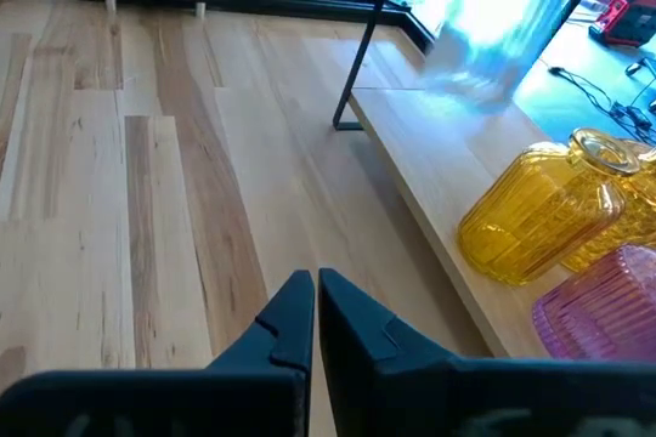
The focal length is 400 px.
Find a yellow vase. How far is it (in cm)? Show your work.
Position in the image: (554, 200)
Opposite edges: (515, 159), (579, 245)
Size in the image = √((579 − 515)² + (245 − 159)²) = 107 px
Actual size ≈ 6.1 cm
Depth = focal length × actual size ÷ size in the image = 400 × 6.1 ÷ 107 = 22.8 cm
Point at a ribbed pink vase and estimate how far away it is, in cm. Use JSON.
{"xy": [594, 316], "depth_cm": 21.2}
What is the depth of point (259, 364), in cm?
5.8
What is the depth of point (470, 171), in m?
0.34
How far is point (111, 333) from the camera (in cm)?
23.5
